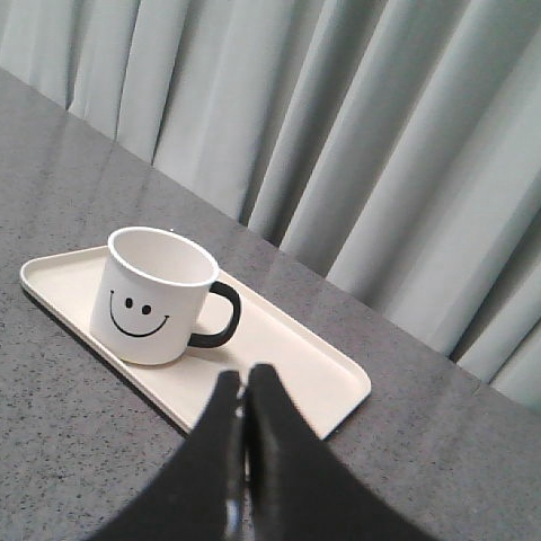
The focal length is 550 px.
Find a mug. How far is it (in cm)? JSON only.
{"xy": [141, 307], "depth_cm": 42.8}
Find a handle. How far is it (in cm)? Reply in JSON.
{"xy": [198, 340], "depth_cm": 48.6}
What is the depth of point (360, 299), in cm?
76.1
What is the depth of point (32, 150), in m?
0.789
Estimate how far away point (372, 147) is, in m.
0.729
